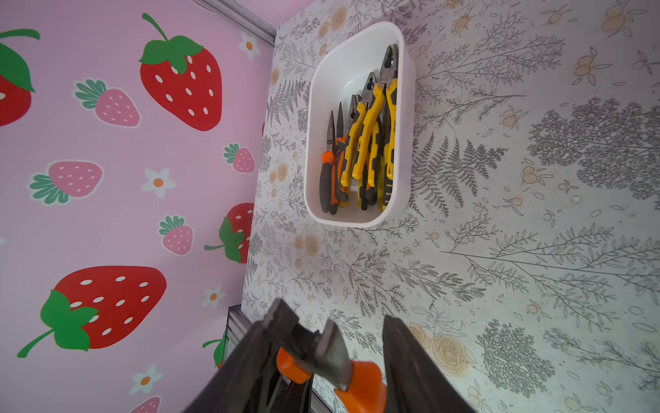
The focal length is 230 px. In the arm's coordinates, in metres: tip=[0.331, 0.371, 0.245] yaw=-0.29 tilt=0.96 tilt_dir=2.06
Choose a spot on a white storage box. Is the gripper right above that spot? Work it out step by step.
White storage box: pixel (314, 107)
Going straight down, the gripper lands at: (474, 277)
Offset right in the image ≈ -0.190 m
Offset up in the image ≈ 0.237 m
Image right, in the arm's axes = (cos(yaw), sin(yaw)) = (cos(-0.29), sin(-0.29)) = (0.958, -0.286)
Image up, in the arm's axes = (-sin(yaw), cos(yaw)) = (0.286, 0.958)
Move = offset right × image right + offset up × image up = -0.190 × (0.958, -0.286) + 0.237 × (0.286, 0.958) = (-0.114, 0.281) m
New position = tip + move = (0.331, 0.371) + (-0.114, 0.281) = (0.217, 0.652) m
Length of the move = √((-0.114)² + 0.281²) = 0.303 m
Lined up (within 0.02 m)? 0.303 ≥ 0.02, so no
